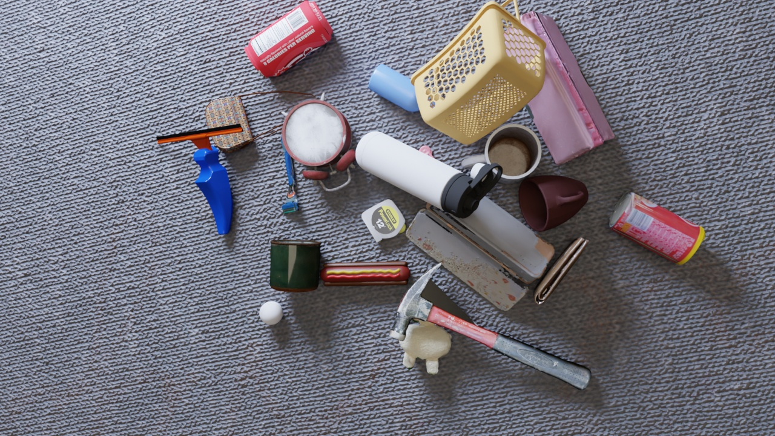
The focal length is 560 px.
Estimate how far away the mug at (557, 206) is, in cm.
86.6
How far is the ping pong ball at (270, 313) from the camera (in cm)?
96.6
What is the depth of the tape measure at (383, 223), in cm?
94.9
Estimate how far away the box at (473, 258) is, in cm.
91.6
